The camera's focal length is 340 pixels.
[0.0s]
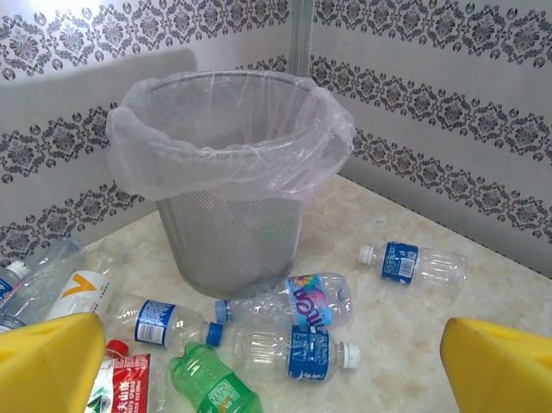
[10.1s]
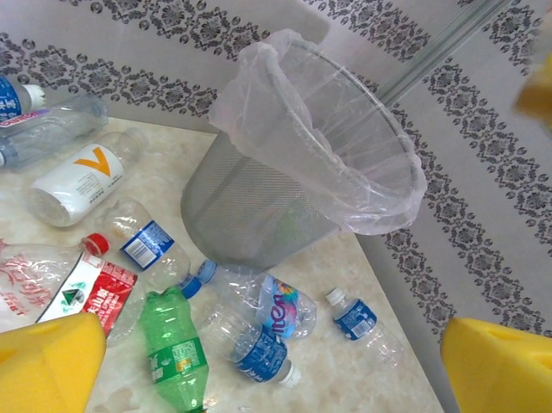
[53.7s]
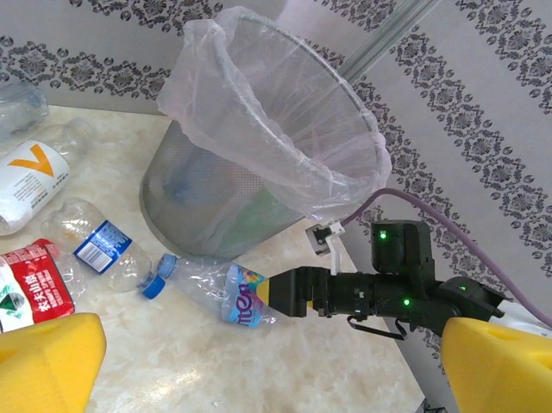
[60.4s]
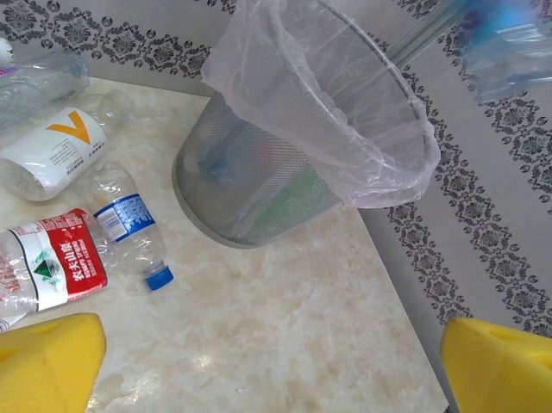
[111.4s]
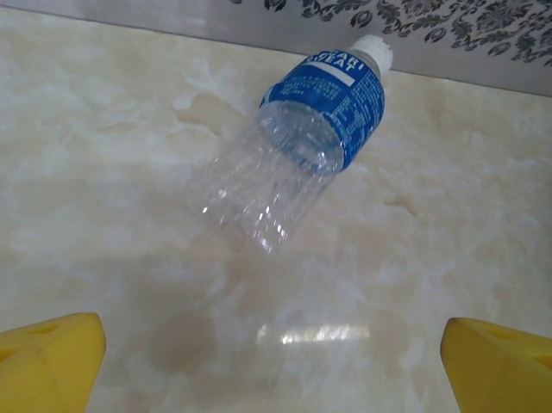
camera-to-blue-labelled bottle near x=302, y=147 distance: 198 millimeters
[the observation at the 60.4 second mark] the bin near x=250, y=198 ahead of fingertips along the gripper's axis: 312 millimeters
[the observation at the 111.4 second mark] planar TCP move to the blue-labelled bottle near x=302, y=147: Right by 17 millimeters, up by 18 millimeters
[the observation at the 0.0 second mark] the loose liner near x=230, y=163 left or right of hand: Left
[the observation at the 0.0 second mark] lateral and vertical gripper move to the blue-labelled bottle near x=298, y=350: Right by 31 millimeters, down by 265 millimeters
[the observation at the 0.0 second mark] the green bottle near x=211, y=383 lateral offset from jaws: Left by 68 millimeters
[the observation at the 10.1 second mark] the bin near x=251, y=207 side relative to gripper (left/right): Left
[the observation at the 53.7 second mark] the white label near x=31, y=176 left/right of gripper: Left
